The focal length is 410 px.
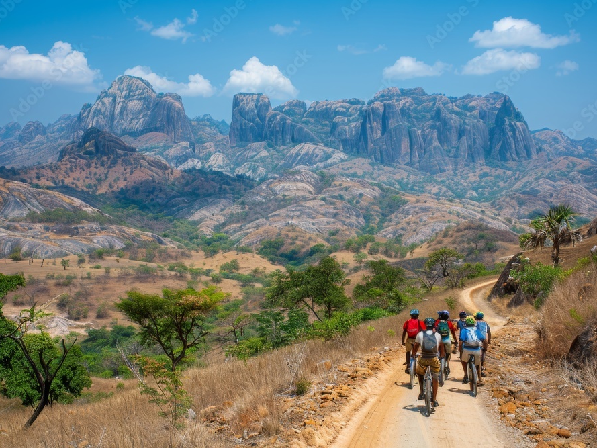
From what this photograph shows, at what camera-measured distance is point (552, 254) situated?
3049 centimetres

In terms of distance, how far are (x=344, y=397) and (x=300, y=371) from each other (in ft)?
4.30

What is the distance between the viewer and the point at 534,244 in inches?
1182

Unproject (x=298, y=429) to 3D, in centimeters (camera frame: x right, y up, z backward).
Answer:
(0, -335, -664)

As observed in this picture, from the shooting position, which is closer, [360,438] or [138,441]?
[138,441]

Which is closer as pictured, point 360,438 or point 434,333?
point 360,438

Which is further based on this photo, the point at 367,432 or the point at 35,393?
the point at 35,393

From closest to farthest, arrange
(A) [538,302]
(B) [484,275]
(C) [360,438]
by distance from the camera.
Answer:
(C) [360,438]
(A) [538,302]
(B) [484,275]

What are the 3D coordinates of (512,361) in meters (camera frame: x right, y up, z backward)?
(6.14, -3.96, -11.54)

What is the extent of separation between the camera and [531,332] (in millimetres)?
15468

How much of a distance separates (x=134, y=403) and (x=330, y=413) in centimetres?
467

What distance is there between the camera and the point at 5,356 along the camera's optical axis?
21.1m

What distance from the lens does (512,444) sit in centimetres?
659

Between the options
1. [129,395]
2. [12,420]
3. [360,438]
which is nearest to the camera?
[360,438]

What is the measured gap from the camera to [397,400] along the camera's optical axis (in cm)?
874

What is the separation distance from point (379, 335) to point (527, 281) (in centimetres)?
1714

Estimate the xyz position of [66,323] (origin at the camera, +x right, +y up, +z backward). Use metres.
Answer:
(-45.45, -19.52, -81.37)

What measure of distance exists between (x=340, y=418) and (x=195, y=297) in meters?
14.8

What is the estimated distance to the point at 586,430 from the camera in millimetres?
6328

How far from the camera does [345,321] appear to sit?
592 inches

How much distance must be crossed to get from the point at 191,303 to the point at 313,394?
45.2ft

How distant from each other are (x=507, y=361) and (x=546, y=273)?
632 inches

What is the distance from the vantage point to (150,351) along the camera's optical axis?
54620 mm
